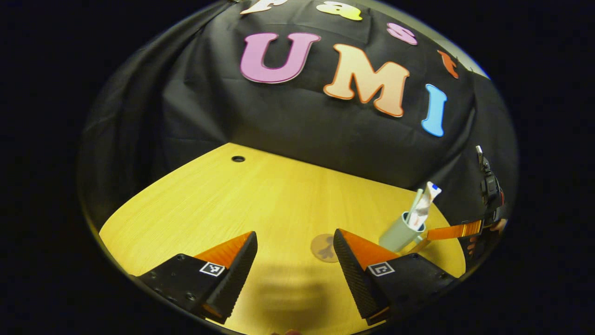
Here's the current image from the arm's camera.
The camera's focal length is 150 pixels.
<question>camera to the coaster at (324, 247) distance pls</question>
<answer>261 millimeters, roughly.</answer>
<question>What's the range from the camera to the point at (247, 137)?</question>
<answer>I'd estimate 613 millimeters.</answer>
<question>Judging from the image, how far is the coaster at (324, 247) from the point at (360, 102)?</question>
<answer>Best guess: 556 millimeters.</answer>
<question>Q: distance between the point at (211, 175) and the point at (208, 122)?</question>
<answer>321 millimeters</answer>
